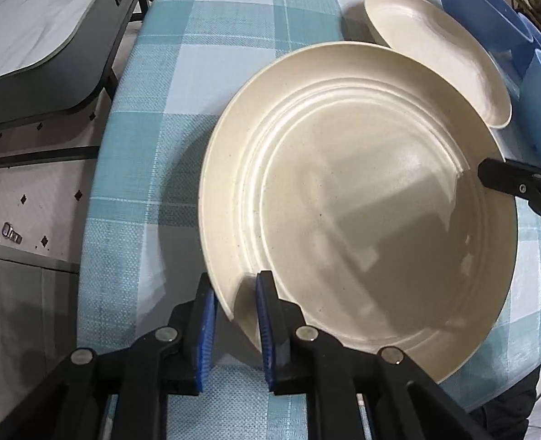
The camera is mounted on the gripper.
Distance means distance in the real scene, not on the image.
How far does the point at [397, 115] sit from the point at [417, 139]? 2.1 centimeters.
Say which is more distant from the camera: the point at [52, 157] or the point at [69, 38]. The point at [52, 157].
What distance is there between the point at [52, 157] and the point at [319, 132]? 71.1 centimeters.
